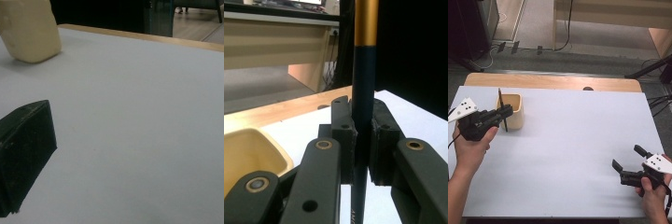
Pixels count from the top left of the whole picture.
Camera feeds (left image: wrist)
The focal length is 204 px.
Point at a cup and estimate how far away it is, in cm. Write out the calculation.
Location: (29, 28)
Opposite edges: (0, 34), (55, 18)
Span in pixels = sqrt((55 - 0)^2 + (34 - 18)^2) = 57 px
Real span: about 10.2 cm
Distance = focal length * real span / span in pixels = 204 * 10.2 / 57 = 36.5 cm
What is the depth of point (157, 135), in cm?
21.7
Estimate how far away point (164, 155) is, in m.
0.194
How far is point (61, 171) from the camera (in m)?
0.186
